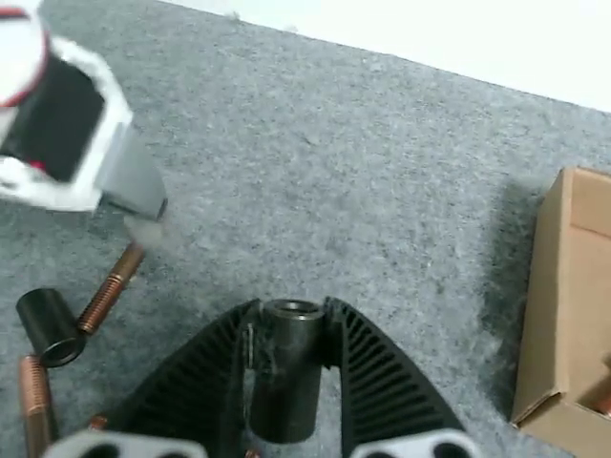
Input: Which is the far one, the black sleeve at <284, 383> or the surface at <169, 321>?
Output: surface at <169, 321>
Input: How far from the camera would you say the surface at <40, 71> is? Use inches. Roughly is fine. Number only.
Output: 5
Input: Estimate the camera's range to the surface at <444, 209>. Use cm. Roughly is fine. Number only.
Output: 28
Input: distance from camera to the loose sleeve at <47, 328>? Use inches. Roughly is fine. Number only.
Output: 7
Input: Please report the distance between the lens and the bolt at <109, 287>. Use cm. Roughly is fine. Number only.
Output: 21
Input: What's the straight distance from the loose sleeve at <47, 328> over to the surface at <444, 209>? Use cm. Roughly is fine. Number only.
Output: 23
